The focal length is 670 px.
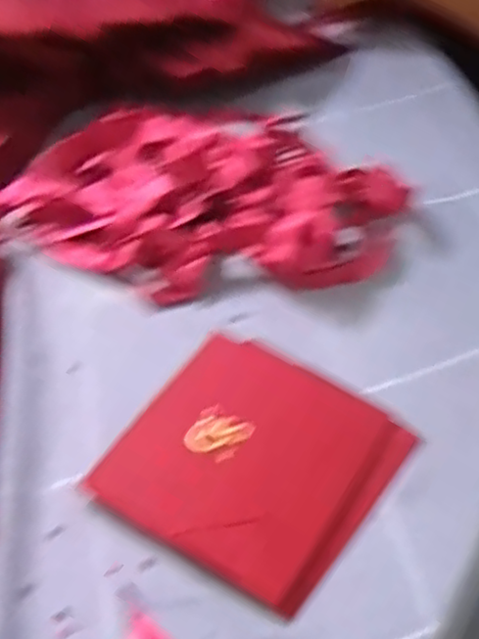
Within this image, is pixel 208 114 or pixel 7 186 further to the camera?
pixel 208 114

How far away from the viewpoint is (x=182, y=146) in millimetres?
586

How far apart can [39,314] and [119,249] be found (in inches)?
3.18

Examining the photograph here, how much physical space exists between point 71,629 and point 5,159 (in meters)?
0.425

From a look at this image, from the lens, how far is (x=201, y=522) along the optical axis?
37.7 cm

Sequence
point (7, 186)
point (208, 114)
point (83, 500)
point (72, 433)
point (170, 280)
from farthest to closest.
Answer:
point (208, 114) → point (7, 186) → point (170, 280) → point (72, 433) → point (83, 500)

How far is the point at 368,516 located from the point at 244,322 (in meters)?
0.171

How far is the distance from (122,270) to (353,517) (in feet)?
0.874

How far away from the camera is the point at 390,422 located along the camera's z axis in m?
0.413

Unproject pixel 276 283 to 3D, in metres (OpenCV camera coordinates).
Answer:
(0.029, -0.026, 0.497)

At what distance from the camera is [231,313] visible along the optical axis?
50.1 centimetres

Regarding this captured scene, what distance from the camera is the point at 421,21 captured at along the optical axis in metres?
0.767

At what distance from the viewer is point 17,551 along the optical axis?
393 mm

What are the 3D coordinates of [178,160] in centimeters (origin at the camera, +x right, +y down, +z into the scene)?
(-4.8, -12.9, 57.0)

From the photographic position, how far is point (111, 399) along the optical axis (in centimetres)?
48.3

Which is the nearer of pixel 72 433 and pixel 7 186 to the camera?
pixel 72 433

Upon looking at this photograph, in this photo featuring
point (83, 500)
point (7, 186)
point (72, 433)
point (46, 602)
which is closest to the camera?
point (46, 602)

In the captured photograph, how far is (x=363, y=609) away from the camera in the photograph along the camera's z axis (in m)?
0.354

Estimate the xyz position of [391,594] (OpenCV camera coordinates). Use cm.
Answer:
(8.4, 15.2, 35.7)

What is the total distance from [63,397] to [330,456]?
0.617 ft

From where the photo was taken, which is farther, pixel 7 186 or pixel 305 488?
pixel 7 186

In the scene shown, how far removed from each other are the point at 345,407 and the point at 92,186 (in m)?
0.308

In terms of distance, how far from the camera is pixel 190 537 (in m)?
0.372
